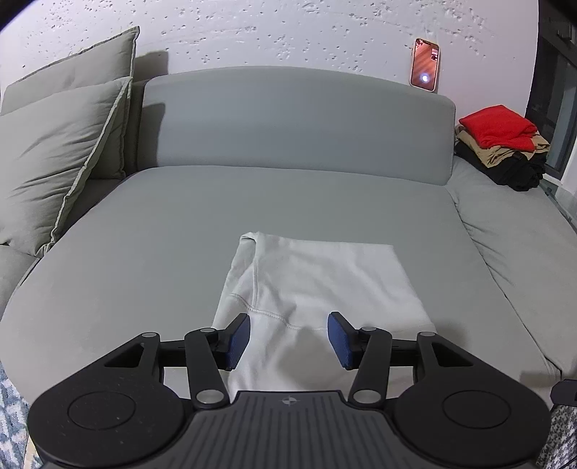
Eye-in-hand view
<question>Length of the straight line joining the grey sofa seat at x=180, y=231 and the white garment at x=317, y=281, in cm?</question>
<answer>My estimate is 23.5 cm.</answer>
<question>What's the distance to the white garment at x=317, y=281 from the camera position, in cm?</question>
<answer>32.5 cm from the camera.</answer>
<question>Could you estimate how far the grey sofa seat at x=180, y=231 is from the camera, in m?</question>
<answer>Estimated at 0.405 m.</answer>
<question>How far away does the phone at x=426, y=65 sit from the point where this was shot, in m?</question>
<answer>Depth: 0.535 m.</answer>
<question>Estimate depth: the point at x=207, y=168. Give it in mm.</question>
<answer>About 588 mm from the camera.</answer>
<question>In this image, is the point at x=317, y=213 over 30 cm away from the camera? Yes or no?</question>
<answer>yes</answer>
